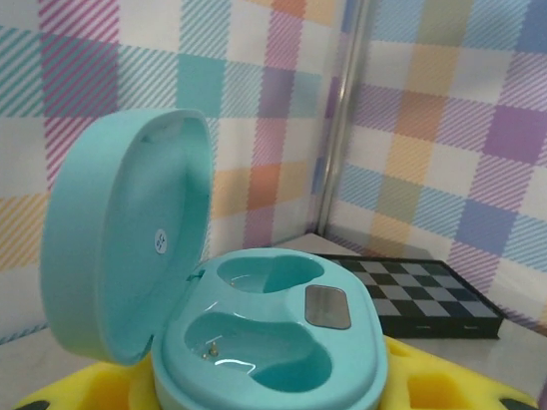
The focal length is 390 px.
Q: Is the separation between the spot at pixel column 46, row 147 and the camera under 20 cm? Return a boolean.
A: false
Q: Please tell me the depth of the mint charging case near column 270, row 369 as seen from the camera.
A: about 6.6 cm
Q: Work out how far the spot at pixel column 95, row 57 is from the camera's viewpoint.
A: about 45.2 cm
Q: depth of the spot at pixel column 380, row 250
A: about 88.1 cm
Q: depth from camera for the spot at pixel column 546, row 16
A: about 63.2 cm
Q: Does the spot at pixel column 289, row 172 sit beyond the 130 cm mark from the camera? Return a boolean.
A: false
